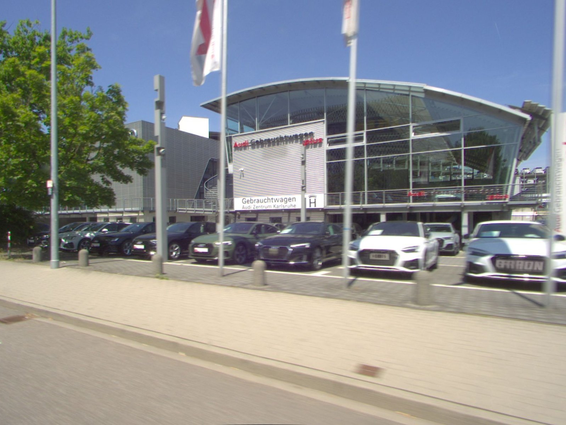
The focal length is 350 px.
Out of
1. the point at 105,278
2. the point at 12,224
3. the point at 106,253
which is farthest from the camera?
the point at 12,224

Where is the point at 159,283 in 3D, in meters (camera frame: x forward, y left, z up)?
(7.15, 2.62, -1.44)

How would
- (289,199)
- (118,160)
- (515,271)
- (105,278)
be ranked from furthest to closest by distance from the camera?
(289,199) → (118,160) → (105,278) → (515,271)

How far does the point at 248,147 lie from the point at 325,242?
832 inches

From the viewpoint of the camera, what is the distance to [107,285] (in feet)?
23.0

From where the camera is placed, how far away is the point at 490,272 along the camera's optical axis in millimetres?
7153

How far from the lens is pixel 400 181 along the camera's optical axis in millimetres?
58023

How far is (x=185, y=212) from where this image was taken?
139 feet

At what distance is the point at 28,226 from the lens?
19.0 m

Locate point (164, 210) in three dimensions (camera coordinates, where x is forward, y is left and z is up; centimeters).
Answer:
(1125, 393, 7)

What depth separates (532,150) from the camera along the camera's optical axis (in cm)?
2439

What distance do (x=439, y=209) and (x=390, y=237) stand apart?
15.8 meters

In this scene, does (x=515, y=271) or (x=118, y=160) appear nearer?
(x=515, y=271)

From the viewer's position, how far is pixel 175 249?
495 inches

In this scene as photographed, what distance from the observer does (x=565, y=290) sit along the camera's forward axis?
23.5 ft

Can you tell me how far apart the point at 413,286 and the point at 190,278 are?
4711 mm

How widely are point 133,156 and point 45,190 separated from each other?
452cm

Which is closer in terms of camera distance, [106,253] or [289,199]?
[106,253]

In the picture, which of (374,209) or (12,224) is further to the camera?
(374,209)

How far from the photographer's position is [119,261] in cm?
1141

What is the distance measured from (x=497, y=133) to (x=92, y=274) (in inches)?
1101

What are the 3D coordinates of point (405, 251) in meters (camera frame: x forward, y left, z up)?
(8.17, -2.80, -0.87)

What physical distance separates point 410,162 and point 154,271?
19844 mm
